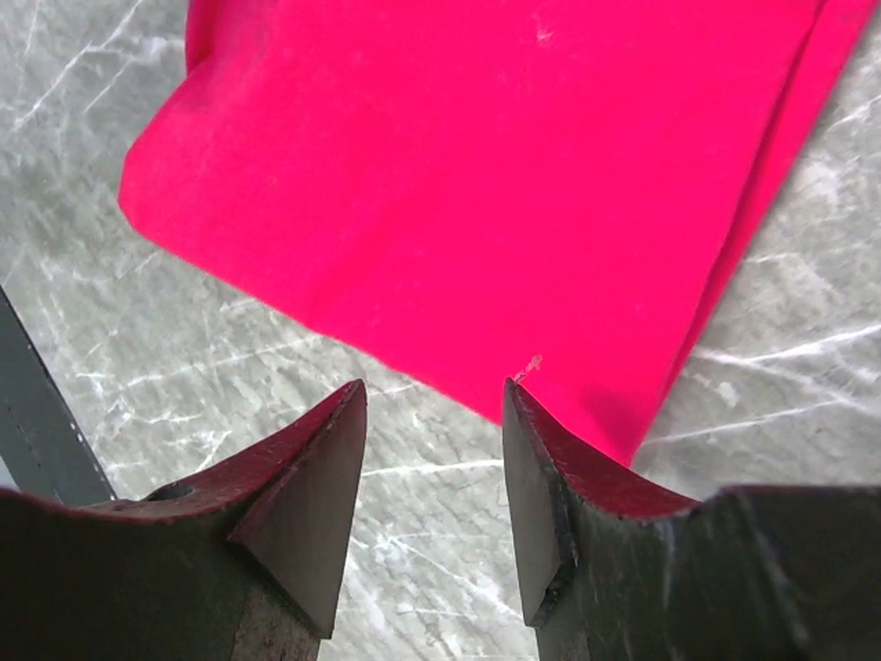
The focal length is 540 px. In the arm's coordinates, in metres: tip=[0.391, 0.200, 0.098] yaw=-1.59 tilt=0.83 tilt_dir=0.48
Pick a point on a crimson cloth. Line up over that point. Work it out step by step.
Crimson cloth: pixel (478, 189)
Where the gripper would land: (517, 352)
Error right in the image ≈ -0.018 m
Error up in the image ≈ 0.061 m
Image right, in the arm's axes = (cos(yaw), sin(yaw)) = (cos(-1.59), sin(-1.59)) = (-0.019, -1.000)
Image up, in the arm's axes = (-sin(yaw), cos(yaw)) = (1.000, -0.019)
Move = error right × image right + error up × image up = -0.018 × (-0.019, -1.000) + 0.061 × (1.000, -0.019) = (0.061, 0.017) m
Goal = tip + move = (0.391, 0.200) + (0.061, 0.017) = (0.452, 0.217) m
Distance to move = √(0.061² + 0.017²) = 0.063 m
Lined up before moving (within 0.02 m)? 0.063 ≥ 0.02, so no
